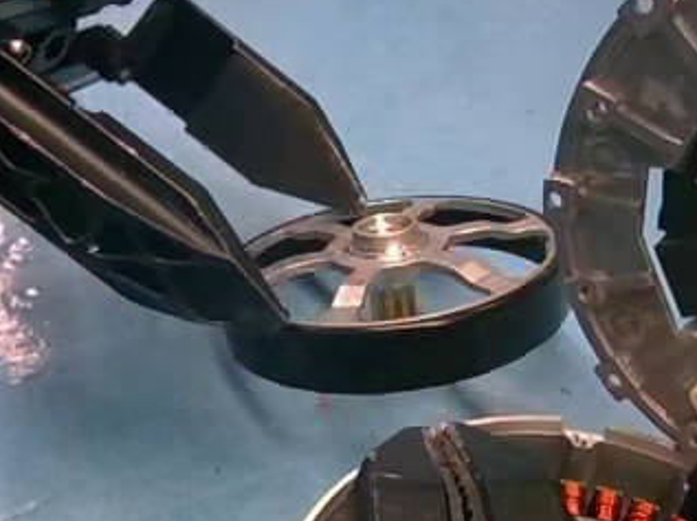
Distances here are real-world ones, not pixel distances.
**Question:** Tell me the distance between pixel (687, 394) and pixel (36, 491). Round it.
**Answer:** 0.13 meters.

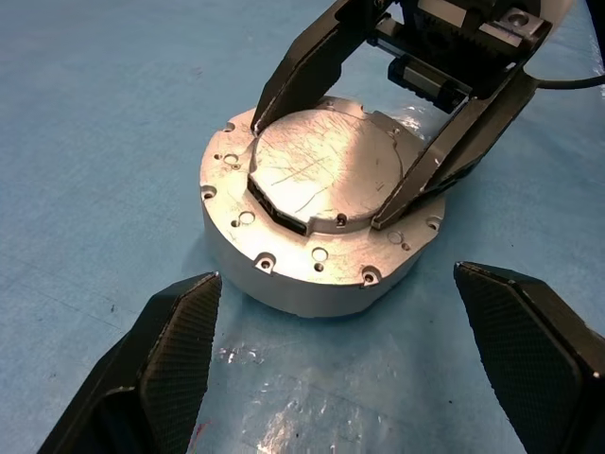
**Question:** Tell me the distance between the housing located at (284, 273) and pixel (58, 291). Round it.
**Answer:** 0.10 meters.

